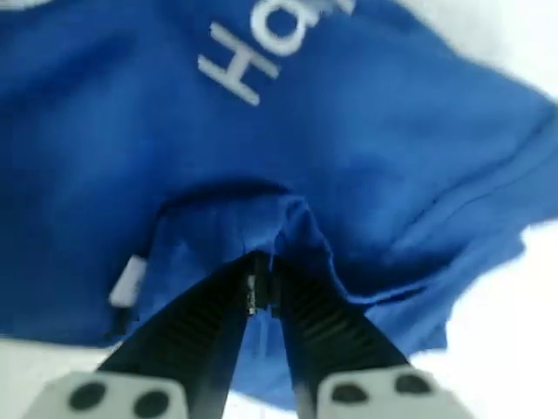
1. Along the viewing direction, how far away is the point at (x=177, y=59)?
The point at (x=177, y=59) sits about 121 mm away.
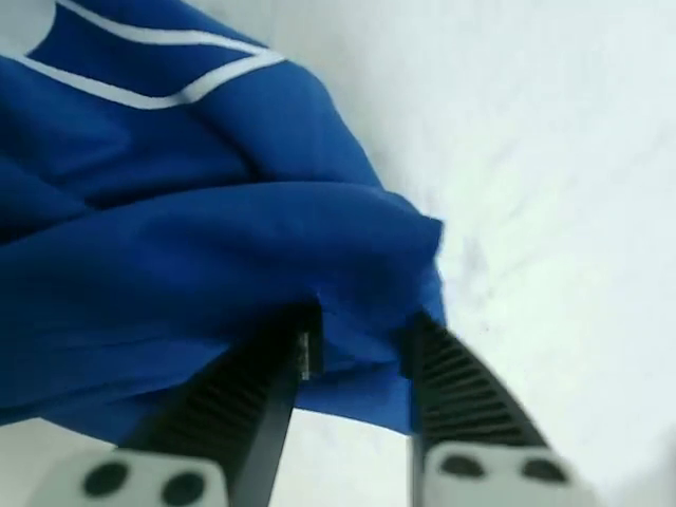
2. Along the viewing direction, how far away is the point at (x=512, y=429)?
The point at (x=512, y=429) sits about 86 mm away.
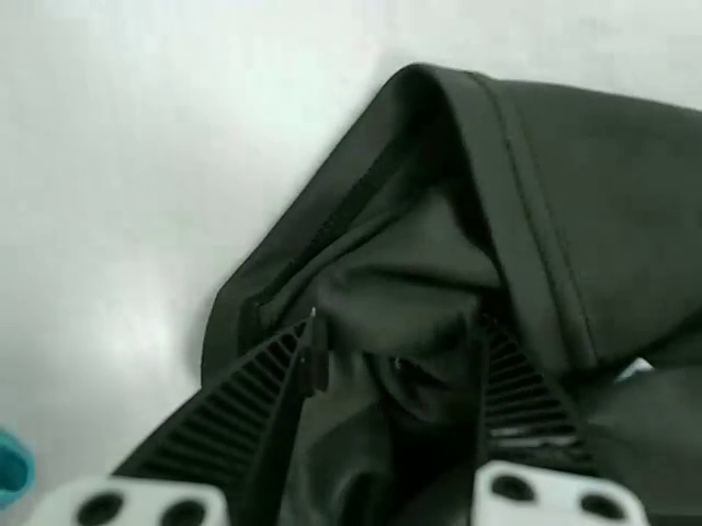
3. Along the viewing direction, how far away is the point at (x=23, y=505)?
The point at (x=23, y=505) sits about 169 mm away.
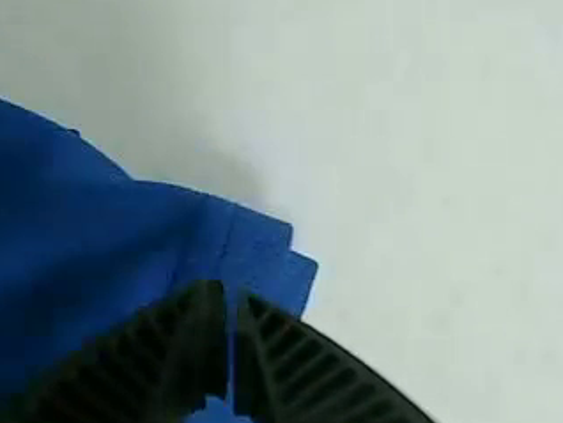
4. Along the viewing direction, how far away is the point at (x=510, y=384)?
The point at (x=510, y=384) sits about 186 mm away.
